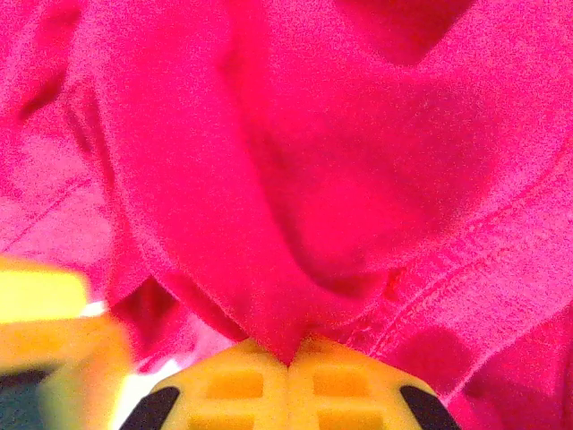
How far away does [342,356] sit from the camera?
0.074 m

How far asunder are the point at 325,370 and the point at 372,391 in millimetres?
11

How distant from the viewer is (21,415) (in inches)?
2.38

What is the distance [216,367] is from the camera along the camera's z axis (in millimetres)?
70

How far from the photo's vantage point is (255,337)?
8.0cm

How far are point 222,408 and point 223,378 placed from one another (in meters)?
0.012

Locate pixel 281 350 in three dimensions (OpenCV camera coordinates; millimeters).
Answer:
(0, 29, 75)

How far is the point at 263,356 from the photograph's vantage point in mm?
75

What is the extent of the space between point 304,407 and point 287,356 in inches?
0.68

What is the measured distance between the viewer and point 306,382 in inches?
2.57

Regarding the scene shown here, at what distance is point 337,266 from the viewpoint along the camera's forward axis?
9.4 centimetres

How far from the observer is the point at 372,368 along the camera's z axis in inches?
2.70

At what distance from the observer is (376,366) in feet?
0.228

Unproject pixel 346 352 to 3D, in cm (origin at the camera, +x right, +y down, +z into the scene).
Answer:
(1.4, 2.9, 7.6)

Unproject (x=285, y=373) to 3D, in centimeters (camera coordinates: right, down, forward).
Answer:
(0.1, 3.0, 6.8)

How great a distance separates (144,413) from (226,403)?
0.013 m

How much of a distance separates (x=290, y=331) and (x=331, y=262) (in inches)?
0.87
